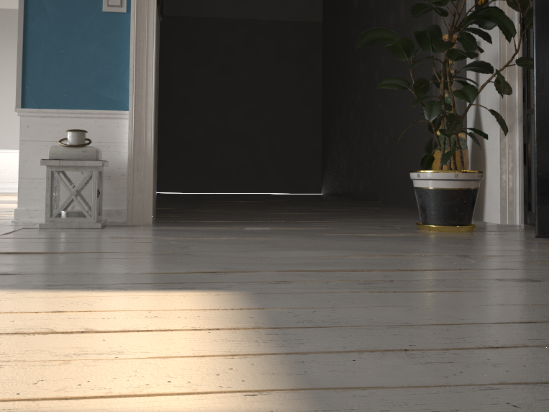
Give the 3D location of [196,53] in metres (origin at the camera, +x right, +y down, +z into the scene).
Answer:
(-1.16, -2.26, 9.30)

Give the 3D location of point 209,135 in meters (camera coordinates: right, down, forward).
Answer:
(-0.96, -1.05, 9.38)

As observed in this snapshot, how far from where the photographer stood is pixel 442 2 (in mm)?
3136

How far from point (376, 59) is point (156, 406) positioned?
6.42 metres

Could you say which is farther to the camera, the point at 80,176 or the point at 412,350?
the point at 80,176

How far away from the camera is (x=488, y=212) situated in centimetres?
379

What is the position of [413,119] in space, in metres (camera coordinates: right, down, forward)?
(1.25, -0.77, 5.69)

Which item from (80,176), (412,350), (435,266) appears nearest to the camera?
(412,350)

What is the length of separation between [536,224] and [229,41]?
7.34m

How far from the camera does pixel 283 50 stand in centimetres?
947

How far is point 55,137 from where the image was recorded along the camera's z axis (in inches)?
131

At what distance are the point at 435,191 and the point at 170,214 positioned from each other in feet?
6.10

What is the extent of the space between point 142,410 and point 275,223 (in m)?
2.76

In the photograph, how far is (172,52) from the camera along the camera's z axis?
9247 millimetres

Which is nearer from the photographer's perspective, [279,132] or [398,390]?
[398,390]

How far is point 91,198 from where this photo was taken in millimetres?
3067

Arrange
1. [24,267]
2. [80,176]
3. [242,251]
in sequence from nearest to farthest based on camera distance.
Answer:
[24,267], [242,251], [80,176]

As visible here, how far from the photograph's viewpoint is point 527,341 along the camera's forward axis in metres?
1.04

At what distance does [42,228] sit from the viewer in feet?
9.90

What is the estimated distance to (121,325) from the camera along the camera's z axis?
1.11m

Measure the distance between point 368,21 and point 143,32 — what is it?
14.1 ft

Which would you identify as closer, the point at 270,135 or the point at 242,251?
the point at 242,251

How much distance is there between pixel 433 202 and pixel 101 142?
1.73 meters
